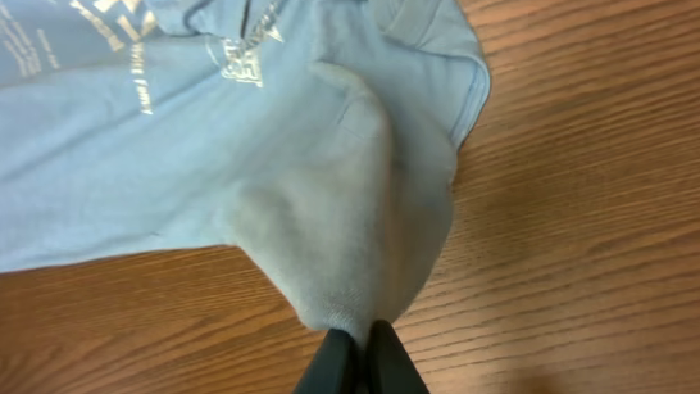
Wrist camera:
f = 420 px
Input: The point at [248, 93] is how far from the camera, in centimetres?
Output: 29.4
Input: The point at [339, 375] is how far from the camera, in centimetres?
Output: 6.6
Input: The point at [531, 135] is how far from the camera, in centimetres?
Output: 26.0
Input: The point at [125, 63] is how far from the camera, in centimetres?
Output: 30.9
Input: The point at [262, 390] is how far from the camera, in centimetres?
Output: 36.0
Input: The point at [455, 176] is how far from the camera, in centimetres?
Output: 27.7
